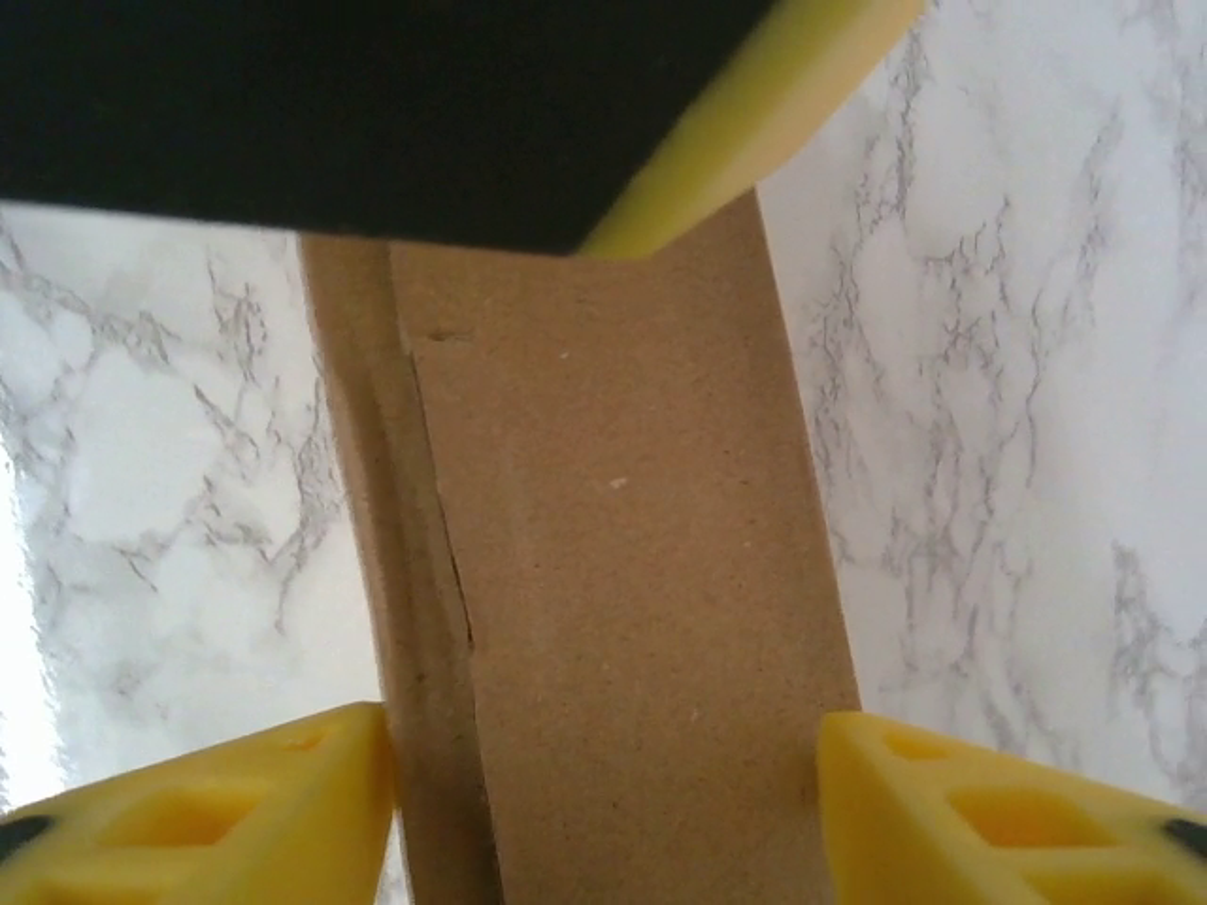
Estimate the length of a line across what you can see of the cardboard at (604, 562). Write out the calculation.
True size ~ 6.0 cm
Edge pixels: (372, 603), (823, 525)
Apparent size = sqrt((823 - 372)**2 + (603 - 525)**2) = 458 px
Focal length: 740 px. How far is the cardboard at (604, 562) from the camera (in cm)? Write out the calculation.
Distance from the camera = focal length * true size / apparent size = 740 * 6.0 / 458 = 9.7 cm
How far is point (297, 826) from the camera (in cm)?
6.7
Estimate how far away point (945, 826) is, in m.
0.063
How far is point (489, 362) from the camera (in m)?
0.093
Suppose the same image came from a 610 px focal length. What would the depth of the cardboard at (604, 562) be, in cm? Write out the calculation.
Distance from the camera = focal length * true size / apparent size = 610 * 6.0 / 458 = 8.0 cm
